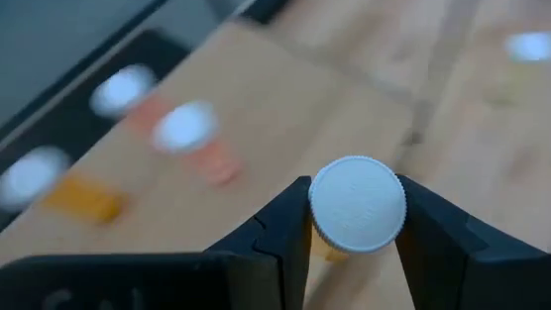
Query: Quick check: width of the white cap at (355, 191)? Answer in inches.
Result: 1 inch
